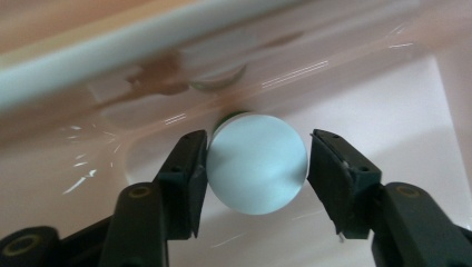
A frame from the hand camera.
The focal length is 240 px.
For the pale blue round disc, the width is 3.8 cm.
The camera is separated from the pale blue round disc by 9.1 cm.
